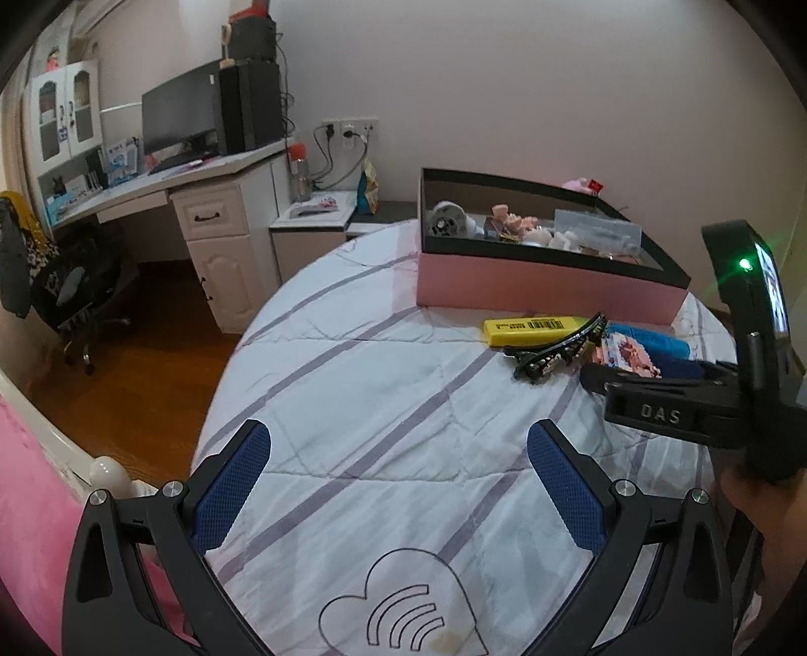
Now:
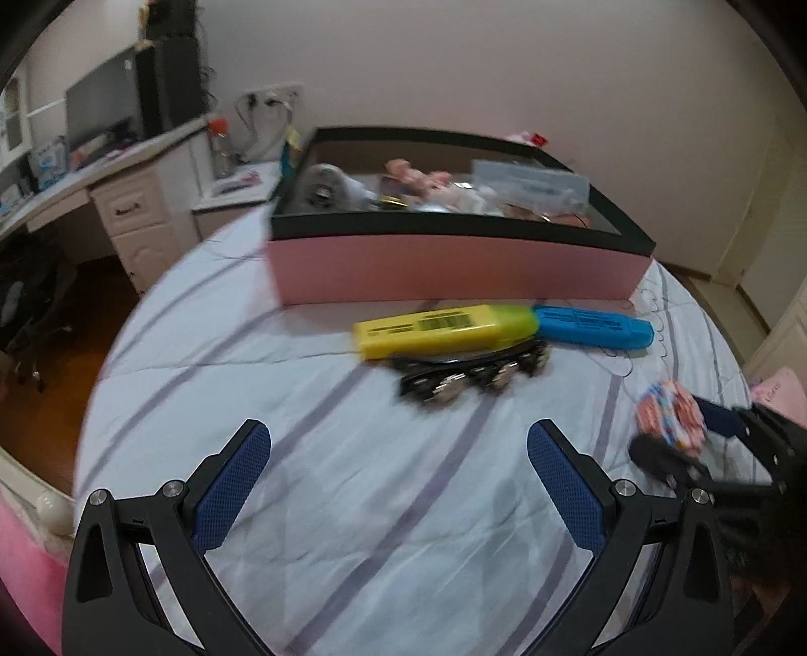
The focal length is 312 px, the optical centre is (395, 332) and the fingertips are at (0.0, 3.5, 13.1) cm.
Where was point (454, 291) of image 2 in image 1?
[547, 306]
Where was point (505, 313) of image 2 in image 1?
[584, 323]
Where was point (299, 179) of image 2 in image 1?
[429, 211]
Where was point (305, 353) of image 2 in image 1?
[446, 339]
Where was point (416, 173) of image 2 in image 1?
[514, 216]
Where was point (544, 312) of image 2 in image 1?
[610, 326]
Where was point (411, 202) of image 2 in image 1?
[513, 238]
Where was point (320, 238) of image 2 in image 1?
[463, 256]
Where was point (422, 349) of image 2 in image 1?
[530, 342]
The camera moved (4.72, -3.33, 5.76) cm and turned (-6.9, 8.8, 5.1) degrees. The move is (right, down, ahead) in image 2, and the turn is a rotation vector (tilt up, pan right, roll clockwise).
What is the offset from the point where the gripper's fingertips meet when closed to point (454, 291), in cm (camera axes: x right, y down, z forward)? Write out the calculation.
Same point in image 1: (547, 306)
Lens distortion: too large to triangulate
Estimated depth ≈ 18.2 cm
Right of the camera = (x - centre x) * depth / focal length = (454 - 395) * 18.2 / 312 = 3.4 cm
Down from the camera = (y - centre y) * depth / focal length = (291 - 332) * 18.2 / 312 = -2.4 cm
Offset = (right, down, depth) - fingertips = (3.4, -2.4, 18.2) - (0.0, 3.5, 13.1) = (3.4, -5.9, 5.1) cm
Between the fingers? no
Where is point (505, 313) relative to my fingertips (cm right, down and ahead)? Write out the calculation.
Same point in image 1: (584, 323)
Lens distortion: large, but it mostly cancels out here
Corrected for the turn = (584, 323) rotated by (6.9, -8.8, -5.1) degrees = (523, 273)
Shift in y = 273 - 313 = -40 px
Pixels from centre = 273 - 332 = -59 px
Depth = (focal length * move down - pixels from centre * move ahead) / shift = (312 * (-3.33) - (-59) * 5.76) / (-40) = (-1038.96 - (-339.84)) / (-40) = -699.12 / (-40) = 17.5 cm
Right of the camera ≈ 6.5 cm
Down from the camera ≈ -1.1 cm
Offset = (right, down, depth) - fingertips = (6.5, -1.1, 17.5) - (0.0, 3.5, 13.1) = (6.5, -4.6, 4.4) cm
Between the fingers? no
